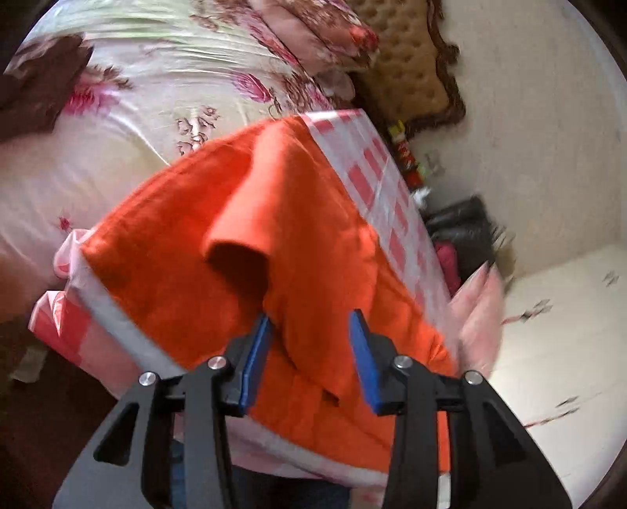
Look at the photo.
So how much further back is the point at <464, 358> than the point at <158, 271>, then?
approx. 82.7 centimetres
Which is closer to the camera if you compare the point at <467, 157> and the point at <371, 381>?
the point at <371, 381>
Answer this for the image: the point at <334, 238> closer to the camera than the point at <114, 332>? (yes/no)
no
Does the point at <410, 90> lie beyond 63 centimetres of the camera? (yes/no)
yes
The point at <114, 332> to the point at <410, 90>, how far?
approx. 156.6 centimetres
